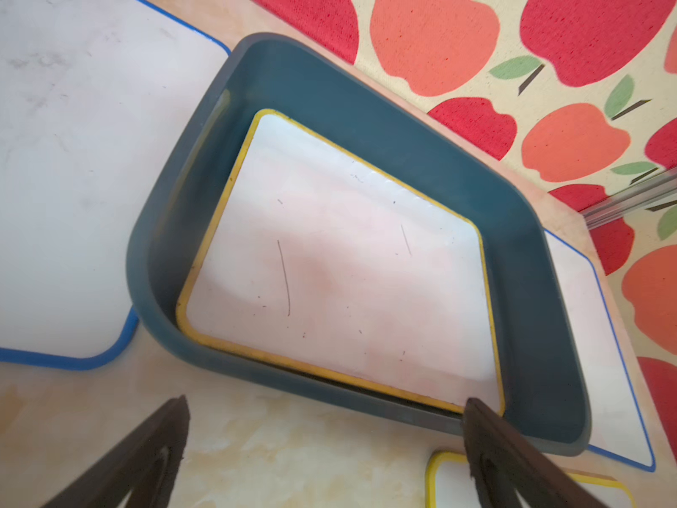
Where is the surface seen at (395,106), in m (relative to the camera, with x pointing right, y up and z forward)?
(0.055, 0.133, 0.274)

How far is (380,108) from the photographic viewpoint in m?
0.273

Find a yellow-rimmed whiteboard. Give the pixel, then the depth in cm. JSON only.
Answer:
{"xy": [342, 273], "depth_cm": 24.1}

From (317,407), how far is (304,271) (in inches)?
3.61

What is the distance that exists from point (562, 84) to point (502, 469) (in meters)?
0.566

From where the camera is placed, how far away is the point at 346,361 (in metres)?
0.214

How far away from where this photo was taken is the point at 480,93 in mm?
467

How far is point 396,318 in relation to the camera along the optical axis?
0.252 m

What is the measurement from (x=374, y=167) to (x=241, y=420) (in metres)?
0.252

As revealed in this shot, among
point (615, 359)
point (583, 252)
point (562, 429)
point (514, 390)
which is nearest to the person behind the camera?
point (562, 429)

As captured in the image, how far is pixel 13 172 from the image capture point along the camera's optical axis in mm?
162

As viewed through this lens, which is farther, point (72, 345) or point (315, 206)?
point (315, 206)

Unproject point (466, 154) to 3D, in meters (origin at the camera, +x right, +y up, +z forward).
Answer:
(0.134, 0.098, 0.303)

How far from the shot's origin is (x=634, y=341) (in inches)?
21.42

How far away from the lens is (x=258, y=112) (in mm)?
261

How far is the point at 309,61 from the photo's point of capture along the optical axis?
243mm

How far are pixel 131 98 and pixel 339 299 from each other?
0.223 m

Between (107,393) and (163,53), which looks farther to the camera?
(163,53)
